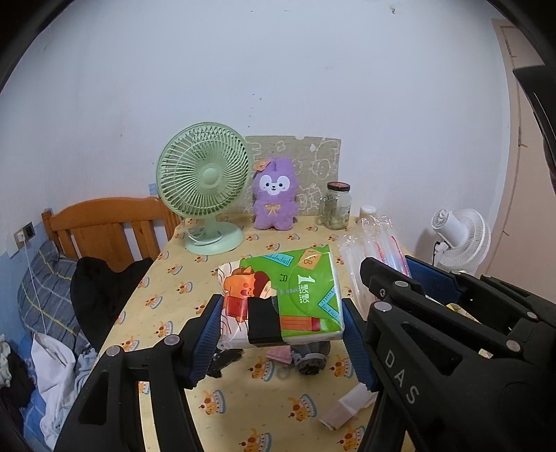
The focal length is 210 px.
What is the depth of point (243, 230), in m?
0.666
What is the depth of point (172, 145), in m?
0.348
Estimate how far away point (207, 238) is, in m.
0.563
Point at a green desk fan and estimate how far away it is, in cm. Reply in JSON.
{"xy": [203, 168], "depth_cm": 39.5}
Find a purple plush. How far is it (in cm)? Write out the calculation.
Location: (275, 184)
Edges: (254, 194), (295, 194)
Apparent size = 295 - 254 = 41 px
Actual size ≈ 12.3 cm
Depth = focal length × actual size / apparent size = 210 × 12.3 / 41 = 63.0 cm
